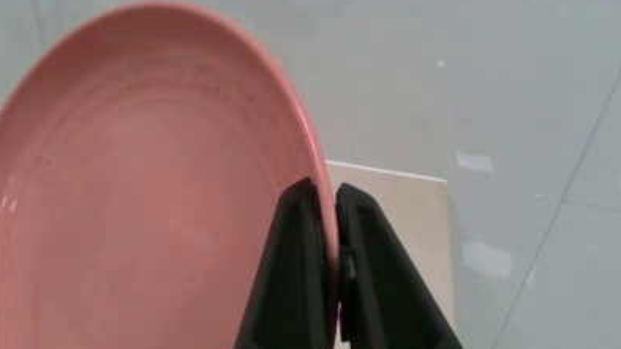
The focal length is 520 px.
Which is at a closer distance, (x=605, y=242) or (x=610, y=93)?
(x=610, y=93)

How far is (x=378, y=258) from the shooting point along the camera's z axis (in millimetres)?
97

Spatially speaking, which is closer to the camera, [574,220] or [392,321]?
[392,321]

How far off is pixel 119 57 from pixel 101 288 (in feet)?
0.251

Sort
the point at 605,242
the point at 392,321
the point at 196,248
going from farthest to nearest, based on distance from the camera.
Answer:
the point at 605,242, the point at 196,248, the point at 392,321

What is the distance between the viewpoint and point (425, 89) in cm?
67.4

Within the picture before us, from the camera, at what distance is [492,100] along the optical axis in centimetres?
66.4

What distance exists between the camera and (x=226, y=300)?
0.476ft

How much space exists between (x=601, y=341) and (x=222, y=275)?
90.2 cm

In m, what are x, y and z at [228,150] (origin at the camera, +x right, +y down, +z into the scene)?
(-0.024, -0.007, 0.152)

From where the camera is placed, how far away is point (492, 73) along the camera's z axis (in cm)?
64.5

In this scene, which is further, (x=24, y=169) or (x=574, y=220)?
(x=574, y=220)

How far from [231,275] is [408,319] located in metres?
0.073

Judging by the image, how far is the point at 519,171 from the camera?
71.2cm

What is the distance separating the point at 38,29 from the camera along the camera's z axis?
2.451ft

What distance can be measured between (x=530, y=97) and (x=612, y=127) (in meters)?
0.109

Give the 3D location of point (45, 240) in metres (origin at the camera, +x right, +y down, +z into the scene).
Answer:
(-0.094, 0.024, 0.179)

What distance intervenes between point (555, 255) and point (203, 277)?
0.743m

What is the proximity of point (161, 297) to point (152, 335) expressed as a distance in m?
0.012

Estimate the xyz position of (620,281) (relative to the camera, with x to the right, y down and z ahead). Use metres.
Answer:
(0.464, 0.162, 0.776)

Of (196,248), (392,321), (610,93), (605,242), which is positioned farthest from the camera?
(605,242)

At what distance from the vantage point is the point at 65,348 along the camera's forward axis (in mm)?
168

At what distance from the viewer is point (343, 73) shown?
0.686 m
